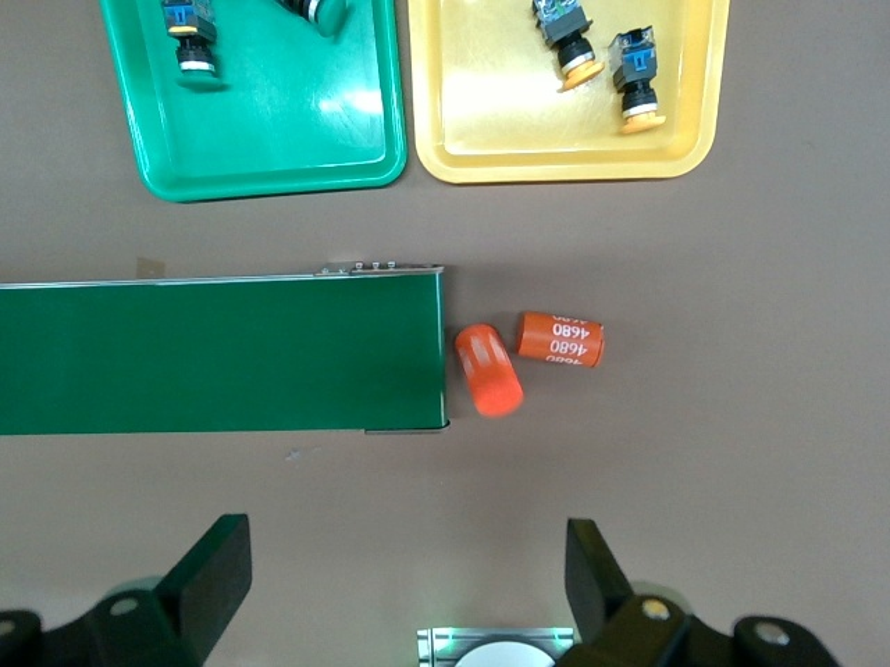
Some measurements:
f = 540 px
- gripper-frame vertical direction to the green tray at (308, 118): Up
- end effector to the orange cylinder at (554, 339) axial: 14.1 inches
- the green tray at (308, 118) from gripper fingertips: 17.6 inches
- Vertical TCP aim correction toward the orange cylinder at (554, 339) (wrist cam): Up
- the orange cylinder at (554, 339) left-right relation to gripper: Right
